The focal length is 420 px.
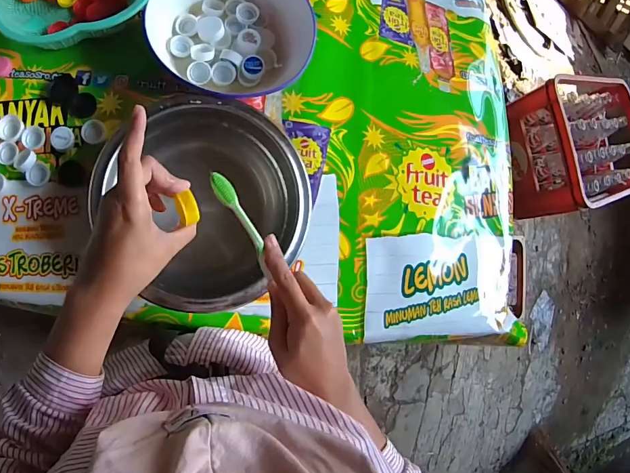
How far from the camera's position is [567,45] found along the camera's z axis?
6.128 ft

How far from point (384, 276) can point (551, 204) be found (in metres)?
0.521

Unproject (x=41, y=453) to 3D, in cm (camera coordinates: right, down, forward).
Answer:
(-19.7, 17.9, 24.2)

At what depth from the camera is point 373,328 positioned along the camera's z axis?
1.745 ft

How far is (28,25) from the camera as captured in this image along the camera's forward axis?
0.408 m

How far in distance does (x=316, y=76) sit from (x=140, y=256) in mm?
372

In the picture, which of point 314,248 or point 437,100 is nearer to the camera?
point 314,248

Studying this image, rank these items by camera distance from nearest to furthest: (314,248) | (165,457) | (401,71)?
(165,457) → (314,248) → (401,71)

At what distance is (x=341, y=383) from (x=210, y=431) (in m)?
0.154

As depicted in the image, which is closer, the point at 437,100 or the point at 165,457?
the point at 165,457

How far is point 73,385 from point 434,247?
1.527 ft

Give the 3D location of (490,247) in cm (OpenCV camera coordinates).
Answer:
(27.2, 2.2, 60.2)

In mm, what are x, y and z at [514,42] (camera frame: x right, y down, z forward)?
(981, -837, 1627)

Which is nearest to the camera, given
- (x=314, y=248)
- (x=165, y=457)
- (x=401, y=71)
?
(x=165, y=457)

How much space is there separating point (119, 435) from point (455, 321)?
19.09 inches

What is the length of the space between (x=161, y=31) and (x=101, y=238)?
1.037ft

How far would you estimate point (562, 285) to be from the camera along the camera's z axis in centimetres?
175.8

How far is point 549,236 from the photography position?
5.584 feet

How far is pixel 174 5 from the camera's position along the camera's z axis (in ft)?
1.480

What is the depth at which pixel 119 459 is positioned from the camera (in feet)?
0.613

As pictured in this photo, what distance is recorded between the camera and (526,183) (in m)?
0.865

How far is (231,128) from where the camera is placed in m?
0.452
